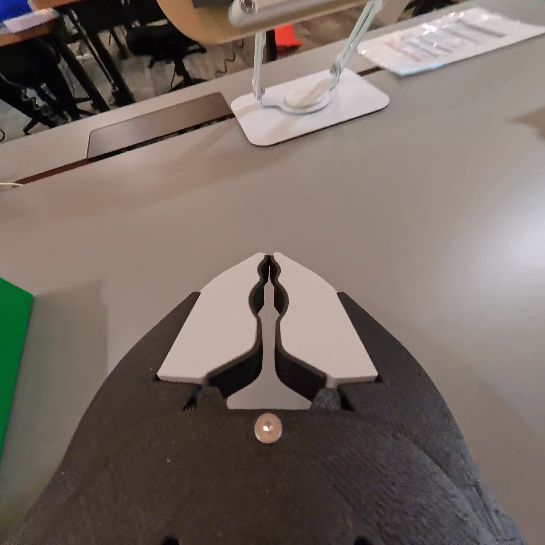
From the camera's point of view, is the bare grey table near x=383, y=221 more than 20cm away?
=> yes
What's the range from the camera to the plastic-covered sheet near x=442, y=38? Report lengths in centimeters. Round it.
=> 44cm
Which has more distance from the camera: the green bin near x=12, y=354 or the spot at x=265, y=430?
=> the green bin near x=12, y=354
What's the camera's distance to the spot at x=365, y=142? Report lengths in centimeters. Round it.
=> 31cm
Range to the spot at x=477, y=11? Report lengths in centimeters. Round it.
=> 47cm
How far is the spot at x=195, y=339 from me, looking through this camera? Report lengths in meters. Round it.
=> 0.08m
